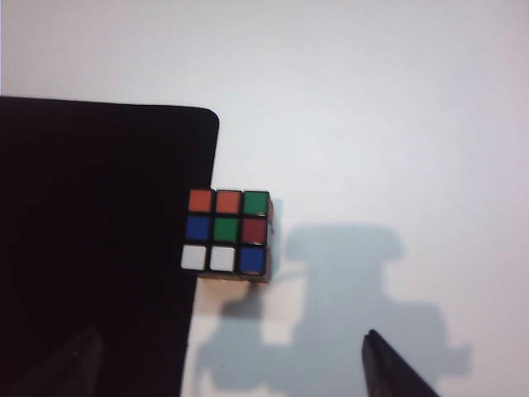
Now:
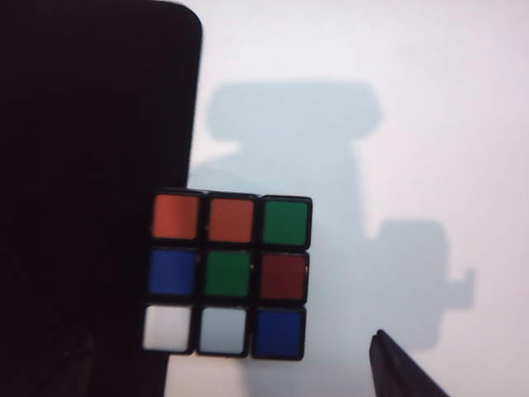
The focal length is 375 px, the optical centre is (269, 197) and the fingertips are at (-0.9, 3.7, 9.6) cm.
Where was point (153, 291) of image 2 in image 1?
[187, 238]
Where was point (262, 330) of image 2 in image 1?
[243, 259]
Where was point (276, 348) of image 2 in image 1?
[250, 269]
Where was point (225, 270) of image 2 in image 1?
[224, 227]
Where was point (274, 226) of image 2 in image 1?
[249, 205]
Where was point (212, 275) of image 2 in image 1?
[217, 229]
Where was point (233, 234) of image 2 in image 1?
[228, 209]
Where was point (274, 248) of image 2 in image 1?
[249, 216]
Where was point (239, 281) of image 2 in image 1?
[231, 233]
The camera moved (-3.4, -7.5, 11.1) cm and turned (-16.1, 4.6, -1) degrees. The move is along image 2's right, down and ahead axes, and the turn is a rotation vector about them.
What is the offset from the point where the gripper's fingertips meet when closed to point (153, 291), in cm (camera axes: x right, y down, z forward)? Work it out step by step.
In image 1: (187, 238)
Lens distortion: small
Corrected for the turn = (187, 238) rotated by (16.1, -4.6, 1) degrees = (154, 130)
Disparity in y = 130 - 291 = -161 px
Pixels from centre = 130 - 197 = -67 px
Depth = (focal length * move down - pixels from centre * move ahead) / disparity = (375 * (-7.5) - (-67) * 11.1) / (-161) = (-2812.5 - (-743.7)) / (-161) = -2068.8 / (-161) = 12.8 cm
Right of the camera = (x - centre x) * depth / focal length = (153 - 269) * 12.8 / 375 = -4.0 cm
Down from the camera = (y - centre y) * depth / focal length = (291 - 197) * 12.8 / 375 = 3.2 cm
Offset = (right, down, depth) - fingertips = (-4.0, 3.2, 12.8) - (-0.9, 3.7, 9.6) = (-3.1, -0.5, 3.2) cm
If I closed now, would that point be between the fingertips? no
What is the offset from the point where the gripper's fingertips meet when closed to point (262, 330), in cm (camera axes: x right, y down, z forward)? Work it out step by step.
In image 1: (243, 259)
Lens distortion: small
Corrected for the turn = (243, 259) rotated by (16.1, -4.6, 1) degrees = (212, 152)
Disparity in y = 152 - 330 = -178 px
Pixels from centre = 152 - 197 = -45 px
Depth = (focal length * move down - pixels from centre * move ahead) / disparity = (375 * (-7.5) - (-45) * 11.1) / (-178) = (-2812.5 - (-499.5)) / (-178) = -2313 / (-178) = 13.0 cm
Right of the camera = (x - centre x) * depth / focal length = (262 - 269) * 13.0 / 375 = -0.2 cm
Down from the camera = (y - centre y) * depth / focal length = (330 - 197) * 13.0 / 375 = 4.6 cm
Offset = (right, down, depth) - fingertips = (-0.2, 4.6, 13.0) - (-0.9, 3.7, 9.6) = (0.7, 0.9, 3.4) cm
If I closed now, would that point be between the fingertips? no
